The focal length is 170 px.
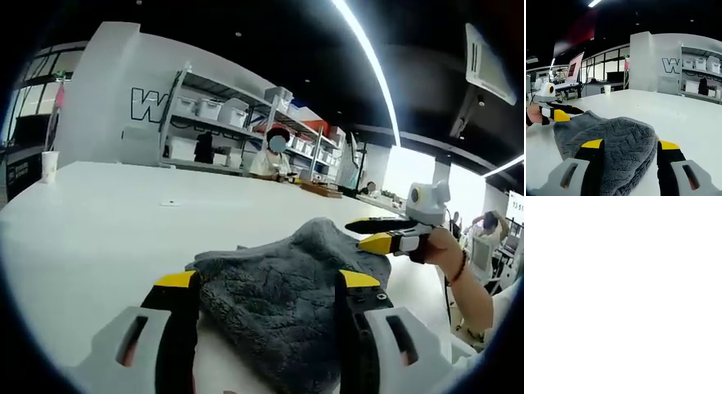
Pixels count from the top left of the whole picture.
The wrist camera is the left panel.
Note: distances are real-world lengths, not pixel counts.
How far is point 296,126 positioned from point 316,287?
368.9 cm

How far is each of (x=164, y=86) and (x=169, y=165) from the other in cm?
143.4

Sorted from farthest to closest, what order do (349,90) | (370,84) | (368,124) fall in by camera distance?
(368,124)
(349,90)
(370,84)

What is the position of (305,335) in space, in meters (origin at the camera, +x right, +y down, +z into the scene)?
(0.025, 0.085, 0.079)

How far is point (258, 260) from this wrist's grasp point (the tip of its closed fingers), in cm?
4.0

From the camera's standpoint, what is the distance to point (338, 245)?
0.652 feet

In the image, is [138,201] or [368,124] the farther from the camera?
[368,124]

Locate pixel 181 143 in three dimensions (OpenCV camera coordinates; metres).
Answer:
(-1.057, -0.679, 1.939)

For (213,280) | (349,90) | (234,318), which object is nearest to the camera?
(234,318)

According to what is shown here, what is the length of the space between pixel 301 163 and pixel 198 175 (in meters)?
3.431

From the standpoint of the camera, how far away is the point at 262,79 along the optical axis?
2.881 meters

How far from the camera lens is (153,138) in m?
1.485

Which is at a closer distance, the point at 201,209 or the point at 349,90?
the point at 201,209

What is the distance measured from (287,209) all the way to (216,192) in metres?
0.250

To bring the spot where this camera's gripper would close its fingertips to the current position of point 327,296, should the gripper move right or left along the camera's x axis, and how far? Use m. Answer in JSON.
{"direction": "right", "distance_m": 0.055}

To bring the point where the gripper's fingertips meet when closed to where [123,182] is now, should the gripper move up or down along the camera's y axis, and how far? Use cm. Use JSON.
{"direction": "up", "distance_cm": 9.9}

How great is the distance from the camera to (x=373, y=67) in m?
1.443

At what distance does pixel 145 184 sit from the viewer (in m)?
0.452

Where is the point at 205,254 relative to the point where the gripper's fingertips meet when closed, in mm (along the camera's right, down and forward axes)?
(-50, 0, 16)

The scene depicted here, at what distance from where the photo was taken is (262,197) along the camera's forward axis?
27.32 inches

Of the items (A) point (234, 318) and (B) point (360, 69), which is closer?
(A) point (234, 318)

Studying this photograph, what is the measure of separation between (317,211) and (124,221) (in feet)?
2.137

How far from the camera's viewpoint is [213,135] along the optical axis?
265.2cm

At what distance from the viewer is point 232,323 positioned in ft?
0.288

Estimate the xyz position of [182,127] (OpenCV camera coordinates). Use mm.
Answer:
(-1236, -1045, 2260)

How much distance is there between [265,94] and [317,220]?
3.134 m

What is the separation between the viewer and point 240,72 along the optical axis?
8.279ft
